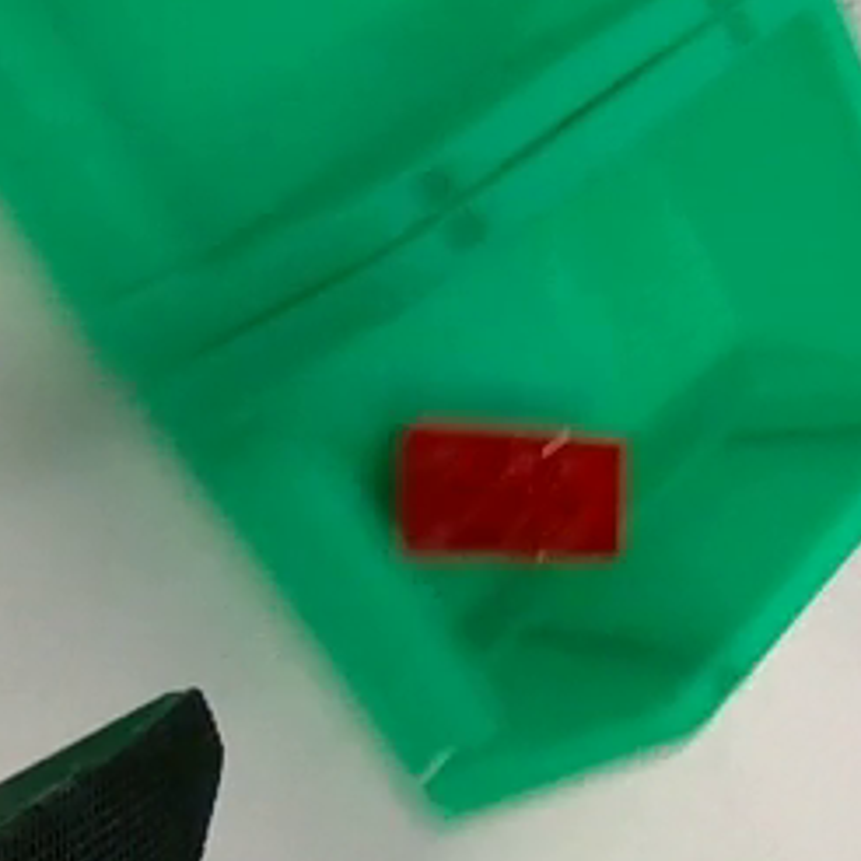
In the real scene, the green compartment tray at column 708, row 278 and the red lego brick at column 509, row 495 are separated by 4.1 inches, point to point.
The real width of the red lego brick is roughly 1.2 inches.
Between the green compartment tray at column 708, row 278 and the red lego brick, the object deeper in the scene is the green compartment tray.
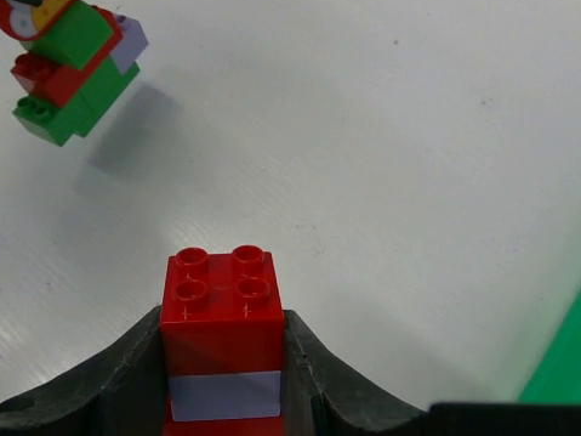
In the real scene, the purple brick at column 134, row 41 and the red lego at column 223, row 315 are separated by 9.3 inches, point to point.
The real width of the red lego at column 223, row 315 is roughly 1.3 inches.
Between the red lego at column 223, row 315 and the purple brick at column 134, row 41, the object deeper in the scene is the purple brick.
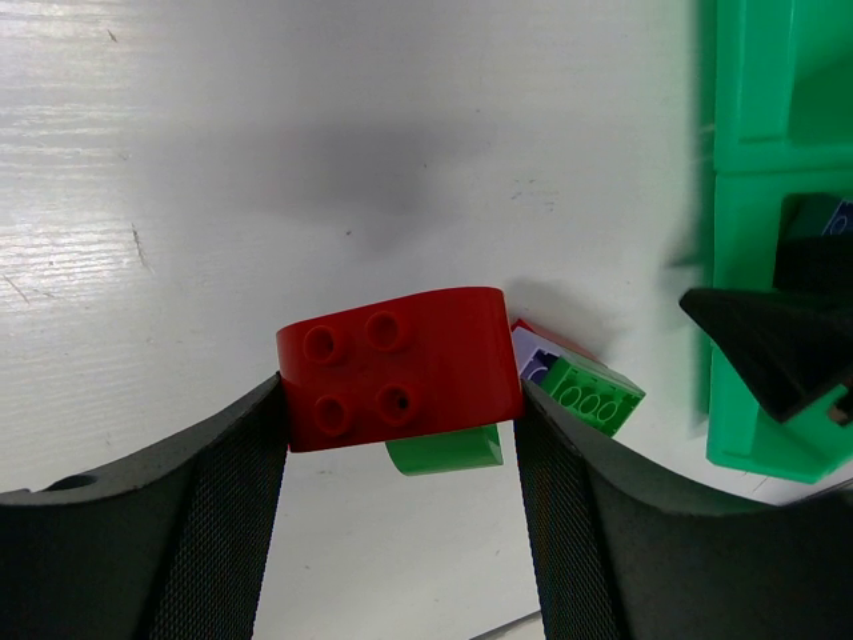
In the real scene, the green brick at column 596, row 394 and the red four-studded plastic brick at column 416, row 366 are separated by 7.0 inches, point to point.
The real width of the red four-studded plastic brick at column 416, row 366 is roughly 1.2 inches.
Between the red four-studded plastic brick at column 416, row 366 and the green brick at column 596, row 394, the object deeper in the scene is the green brick.
